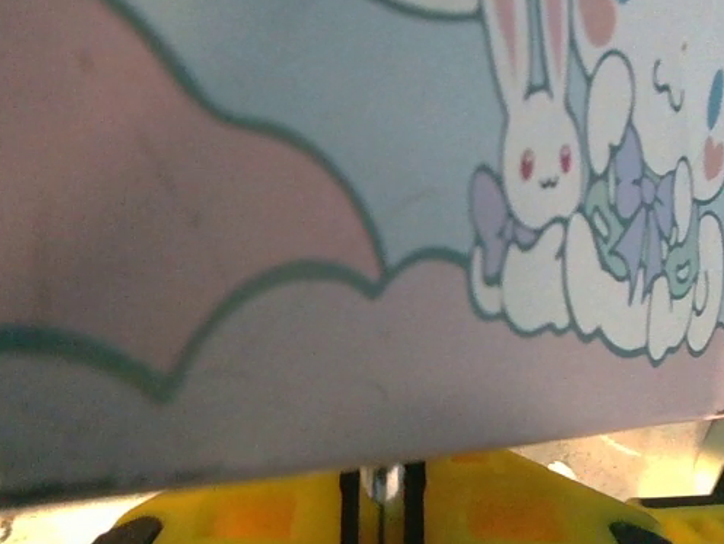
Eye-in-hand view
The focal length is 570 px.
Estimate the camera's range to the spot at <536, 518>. 2.6 in.
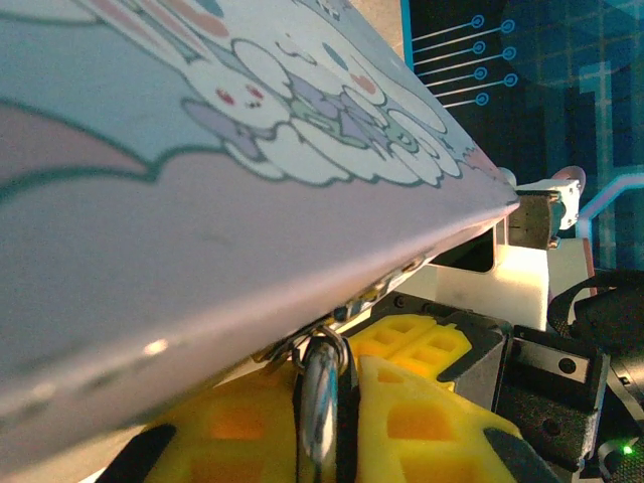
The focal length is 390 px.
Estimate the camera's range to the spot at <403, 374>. 3.2 in.
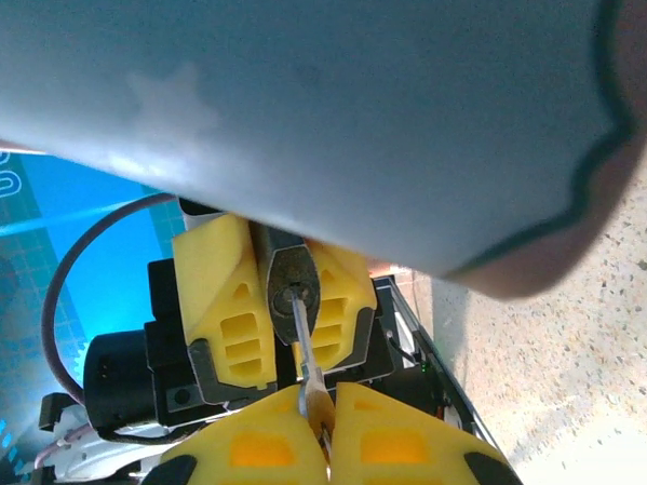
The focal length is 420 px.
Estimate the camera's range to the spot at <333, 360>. 5.7 in.
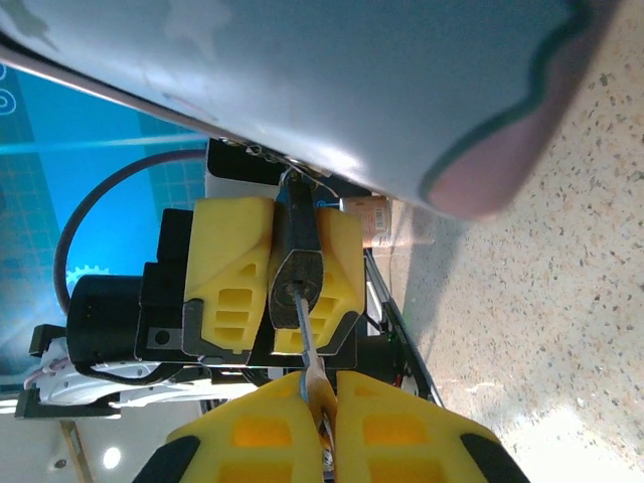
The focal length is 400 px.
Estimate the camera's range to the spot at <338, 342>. 5.8 in.
